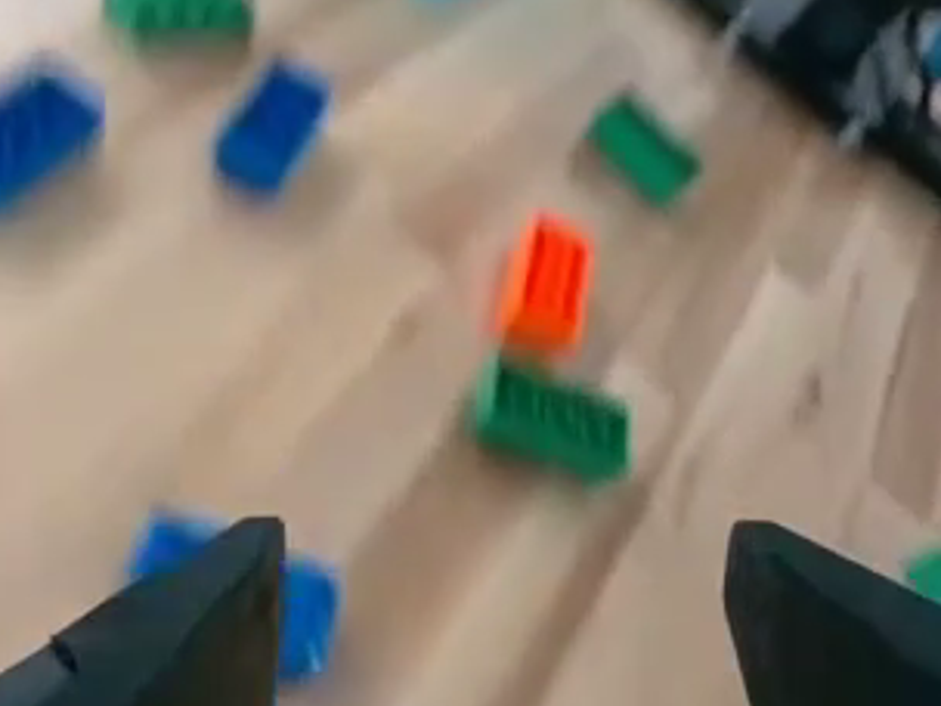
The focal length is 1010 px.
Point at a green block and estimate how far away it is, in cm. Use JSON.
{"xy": [540, 419], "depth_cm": 40.7}
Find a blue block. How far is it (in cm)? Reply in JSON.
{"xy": [26, 128], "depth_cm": 37.7}
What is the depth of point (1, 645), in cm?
29.6
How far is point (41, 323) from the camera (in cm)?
35.9
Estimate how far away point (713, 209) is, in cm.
58.0
